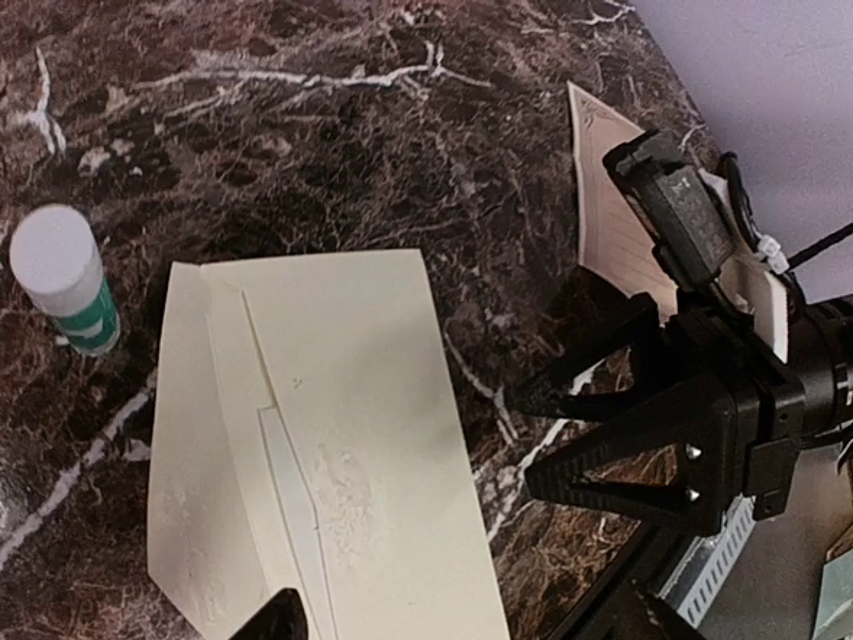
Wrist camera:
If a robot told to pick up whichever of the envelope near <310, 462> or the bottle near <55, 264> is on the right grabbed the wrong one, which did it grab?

the bottle

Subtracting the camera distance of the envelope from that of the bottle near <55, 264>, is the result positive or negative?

negative

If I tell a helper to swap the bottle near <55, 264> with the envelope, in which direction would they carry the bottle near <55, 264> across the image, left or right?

right

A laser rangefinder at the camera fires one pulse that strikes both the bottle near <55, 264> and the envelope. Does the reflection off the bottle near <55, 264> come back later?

no

